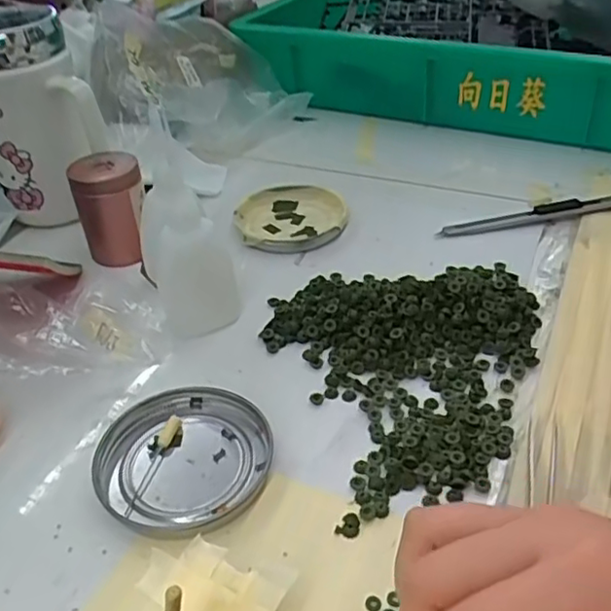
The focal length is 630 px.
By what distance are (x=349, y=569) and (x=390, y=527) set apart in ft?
0.083

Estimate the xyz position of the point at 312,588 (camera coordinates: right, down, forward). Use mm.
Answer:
(3, 110, 246)

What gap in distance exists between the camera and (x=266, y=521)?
0.269m

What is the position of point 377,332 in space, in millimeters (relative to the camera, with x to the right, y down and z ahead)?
(39, 15, 345)

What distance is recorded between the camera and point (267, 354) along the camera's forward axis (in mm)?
352

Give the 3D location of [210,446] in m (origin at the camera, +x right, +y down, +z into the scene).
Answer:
(-0.045, 0.067, 0.303)

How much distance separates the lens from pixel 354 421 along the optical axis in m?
0.310

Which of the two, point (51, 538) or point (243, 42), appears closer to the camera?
point (51, 538)

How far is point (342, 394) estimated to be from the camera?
324mm

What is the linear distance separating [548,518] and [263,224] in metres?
0.317

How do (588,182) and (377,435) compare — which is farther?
(588,182)

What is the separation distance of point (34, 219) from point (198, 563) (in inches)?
13.03

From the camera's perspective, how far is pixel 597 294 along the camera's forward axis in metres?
0.361

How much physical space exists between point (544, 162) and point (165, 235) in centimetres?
34.1

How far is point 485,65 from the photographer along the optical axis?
52.5 centimetres

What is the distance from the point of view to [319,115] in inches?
24.32

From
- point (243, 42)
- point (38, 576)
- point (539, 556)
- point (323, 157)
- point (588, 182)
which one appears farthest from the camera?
point (243, 42)

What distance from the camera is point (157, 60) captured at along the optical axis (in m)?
0.547

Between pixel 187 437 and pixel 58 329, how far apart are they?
0.105 m

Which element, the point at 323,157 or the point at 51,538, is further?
the point at 323,157

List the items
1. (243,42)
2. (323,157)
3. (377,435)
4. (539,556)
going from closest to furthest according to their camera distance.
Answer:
(539,556) → (377,435) → (323,157) → (243,42)

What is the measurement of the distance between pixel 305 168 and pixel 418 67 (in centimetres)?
13.3

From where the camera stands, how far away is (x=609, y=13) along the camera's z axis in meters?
0.552
